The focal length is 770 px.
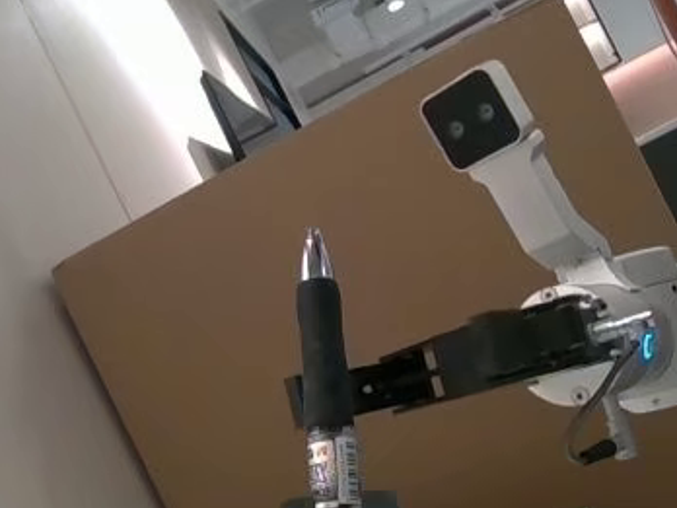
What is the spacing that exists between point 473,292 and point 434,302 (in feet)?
0.143

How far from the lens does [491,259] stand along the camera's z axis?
0.840 meters

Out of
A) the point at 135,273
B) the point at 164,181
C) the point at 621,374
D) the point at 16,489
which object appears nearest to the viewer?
the point at 621,374

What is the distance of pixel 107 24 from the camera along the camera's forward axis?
1.937 m

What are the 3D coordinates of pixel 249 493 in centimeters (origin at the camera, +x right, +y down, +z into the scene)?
(-10.6, 28.6, 91.0)

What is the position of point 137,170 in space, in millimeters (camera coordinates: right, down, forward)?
(-424, -176, 1599)

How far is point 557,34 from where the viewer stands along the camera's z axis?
0.824 m

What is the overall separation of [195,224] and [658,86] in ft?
12.730

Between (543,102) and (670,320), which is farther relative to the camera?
(543,102)

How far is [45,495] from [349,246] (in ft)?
1.415

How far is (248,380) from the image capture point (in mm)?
903

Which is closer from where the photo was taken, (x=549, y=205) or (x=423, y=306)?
(x=549, y=205)

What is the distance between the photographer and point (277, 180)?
2.914ft

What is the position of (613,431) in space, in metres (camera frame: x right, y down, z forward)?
(0.139, 0.090, 0.391)

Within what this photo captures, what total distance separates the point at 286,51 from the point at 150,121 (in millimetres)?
2919

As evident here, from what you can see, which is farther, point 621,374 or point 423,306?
point 423,306

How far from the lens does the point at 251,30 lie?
4491mm

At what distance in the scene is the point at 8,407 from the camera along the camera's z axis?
829mm

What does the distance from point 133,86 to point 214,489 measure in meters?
1.237

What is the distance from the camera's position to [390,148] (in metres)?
0.860

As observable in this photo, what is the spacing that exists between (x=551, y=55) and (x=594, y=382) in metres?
0.538

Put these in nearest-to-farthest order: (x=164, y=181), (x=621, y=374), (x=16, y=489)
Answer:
(x=621, y=374), (x=16, y=489), (x=164, y=181)

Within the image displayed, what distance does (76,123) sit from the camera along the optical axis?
1.457 m
